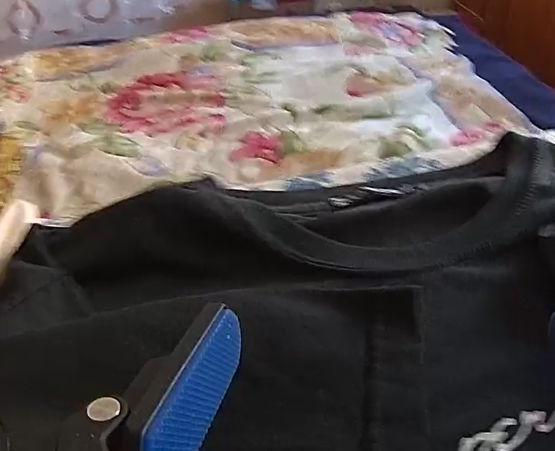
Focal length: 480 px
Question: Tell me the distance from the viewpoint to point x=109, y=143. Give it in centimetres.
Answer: 82.1 cm

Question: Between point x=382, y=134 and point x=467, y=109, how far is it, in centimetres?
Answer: 20.7 cm

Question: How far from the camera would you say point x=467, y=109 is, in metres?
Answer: 0.841 m

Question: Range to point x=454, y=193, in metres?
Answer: 0.250 m

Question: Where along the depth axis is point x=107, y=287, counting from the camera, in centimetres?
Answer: 22.0 cm

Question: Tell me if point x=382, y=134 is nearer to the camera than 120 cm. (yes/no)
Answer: yes

